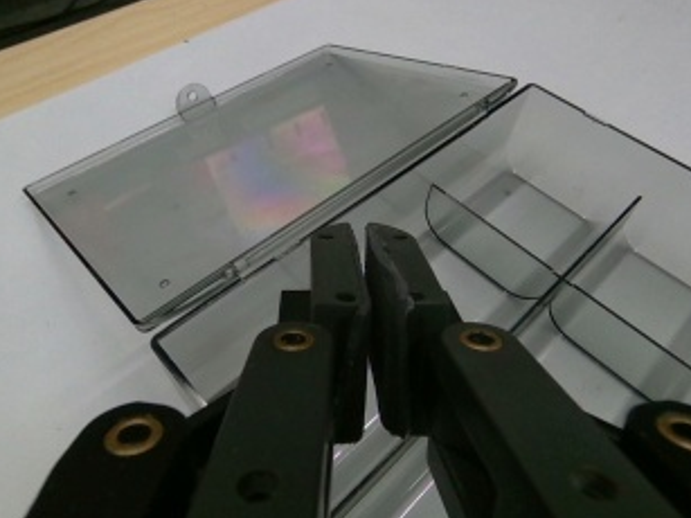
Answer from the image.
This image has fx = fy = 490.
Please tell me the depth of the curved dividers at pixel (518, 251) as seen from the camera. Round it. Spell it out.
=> seven inches
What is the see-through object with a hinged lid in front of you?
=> A clear plastic compartment box
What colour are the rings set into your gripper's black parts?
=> Gold or brass-coloured
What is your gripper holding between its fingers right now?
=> Nothing
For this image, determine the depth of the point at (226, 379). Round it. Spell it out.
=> six inches
